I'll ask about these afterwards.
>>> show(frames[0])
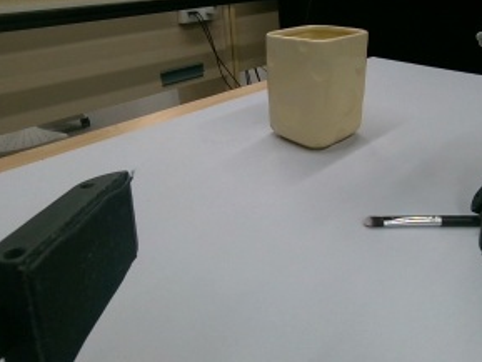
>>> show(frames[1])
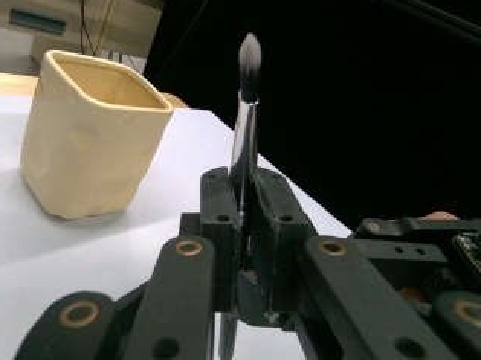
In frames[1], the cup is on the left.
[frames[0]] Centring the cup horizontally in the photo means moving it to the left.
